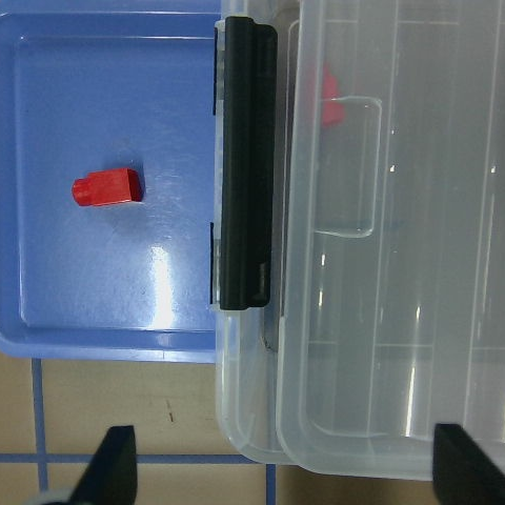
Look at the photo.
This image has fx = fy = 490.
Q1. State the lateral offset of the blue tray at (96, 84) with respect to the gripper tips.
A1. Just about 0.161 m left.

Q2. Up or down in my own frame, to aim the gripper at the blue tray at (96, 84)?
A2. Shift up.

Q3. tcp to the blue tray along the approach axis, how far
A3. Something like 0.331 m.

